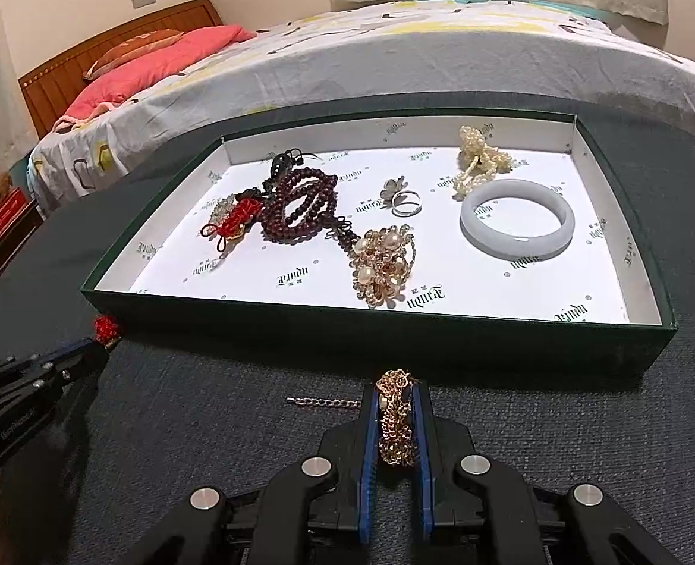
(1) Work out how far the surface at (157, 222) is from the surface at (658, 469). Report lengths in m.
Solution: 0.357 m
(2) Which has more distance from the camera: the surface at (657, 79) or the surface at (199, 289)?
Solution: The surface at (657, 79)
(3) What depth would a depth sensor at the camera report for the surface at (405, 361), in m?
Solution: 0.153 m
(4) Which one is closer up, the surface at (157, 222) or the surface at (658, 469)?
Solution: The surface at (658, 469)
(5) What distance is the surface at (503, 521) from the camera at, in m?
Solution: 0.054 m
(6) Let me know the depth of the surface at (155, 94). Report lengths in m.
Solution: 0.678 m
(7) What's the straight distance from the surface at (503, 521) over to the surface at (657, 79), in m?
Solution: 0.550 m
